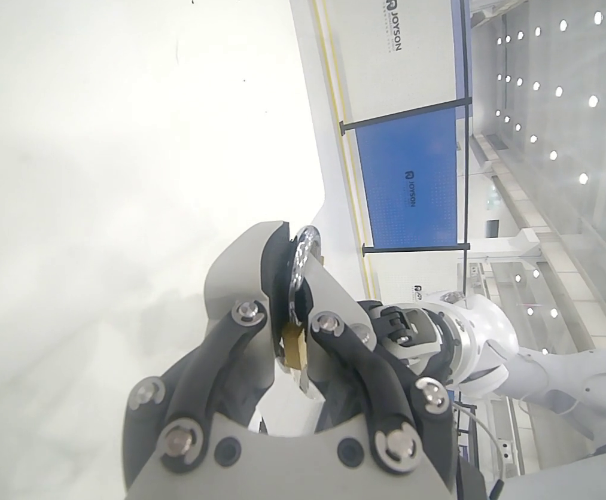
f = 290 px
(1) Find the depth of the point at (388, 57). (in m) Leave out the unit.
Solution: 2.462
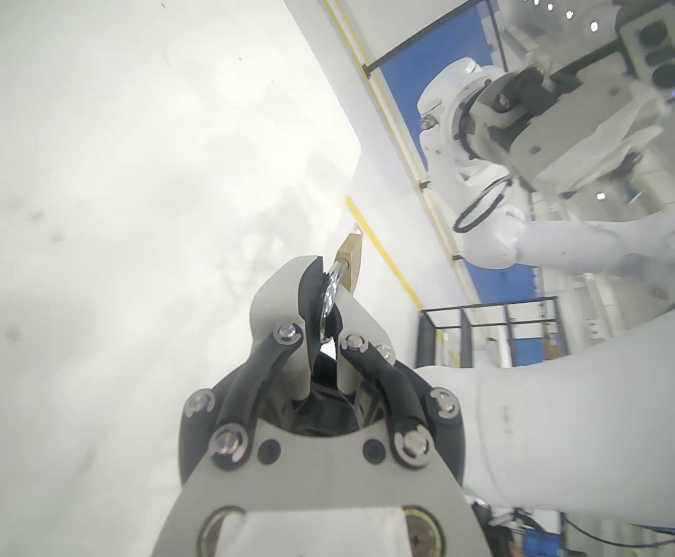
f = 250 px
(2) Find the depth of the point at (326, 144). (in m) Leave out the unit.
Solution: 0.470
